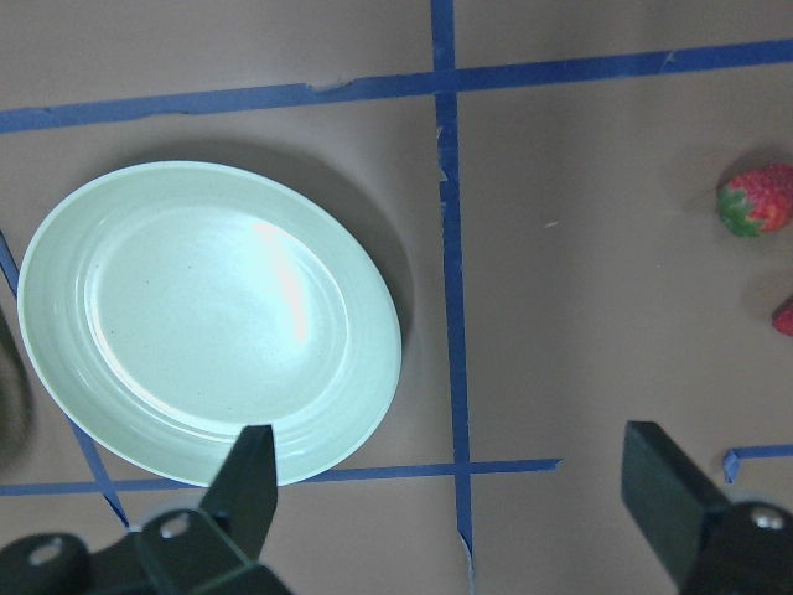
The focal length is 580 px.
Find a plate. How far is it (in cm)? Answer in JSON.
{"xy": [205, 316], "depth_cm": 31.4}
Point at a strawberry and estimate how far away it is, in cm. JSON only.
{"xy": [755, 202], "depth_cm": 26.0}
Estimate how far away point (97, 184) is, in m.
0.259
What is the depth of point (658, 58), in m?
0.255
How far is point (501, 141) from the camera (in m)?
0.273
